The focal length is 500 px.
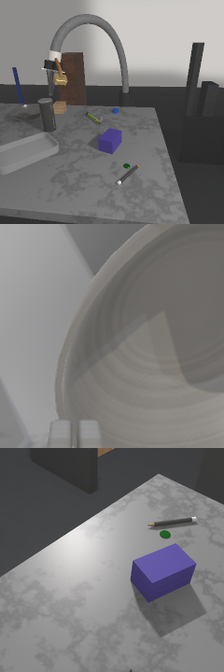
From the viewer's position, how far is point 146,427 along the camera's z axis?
275 mm

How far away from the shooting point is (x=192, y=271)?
0.807 ft

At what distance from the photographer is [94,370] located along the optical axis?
248 mm

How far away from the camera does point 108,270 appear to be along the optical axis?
17.7 centimetres

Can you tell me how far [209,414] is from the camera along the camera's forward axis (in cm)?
28.9
